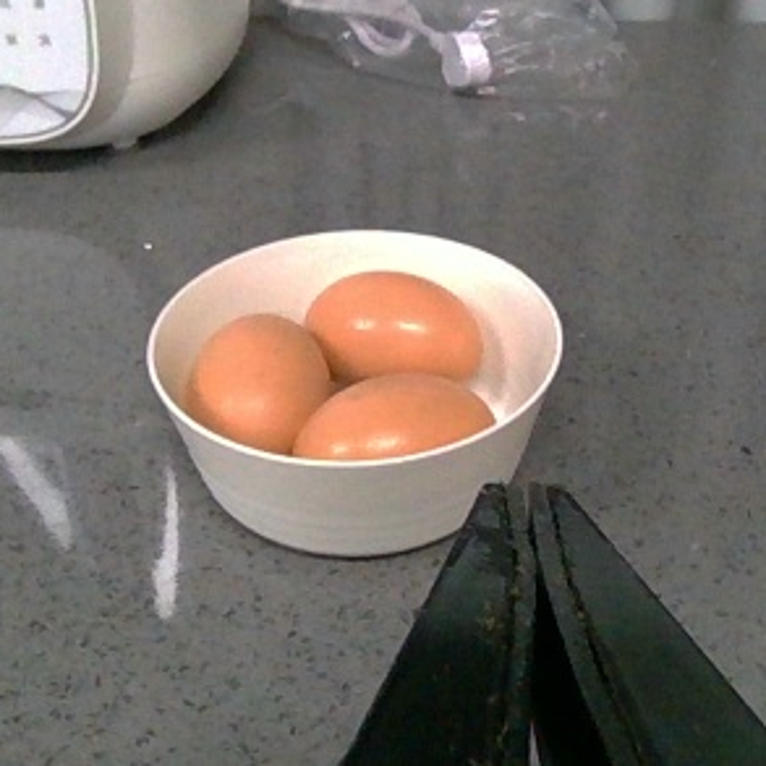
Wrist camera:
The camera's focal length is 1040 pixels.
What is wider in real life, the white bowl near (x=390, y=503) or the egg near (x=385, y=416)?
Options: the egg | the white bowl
the white bowl
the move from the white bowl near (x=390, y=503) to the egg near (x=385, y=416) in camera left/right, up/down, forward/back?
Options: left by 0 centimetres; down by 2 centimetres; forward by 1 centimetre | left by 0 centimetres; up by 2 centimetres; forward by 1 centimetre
left by 0 centimetres; up by 2 centimetres; forward by 1 centimetre
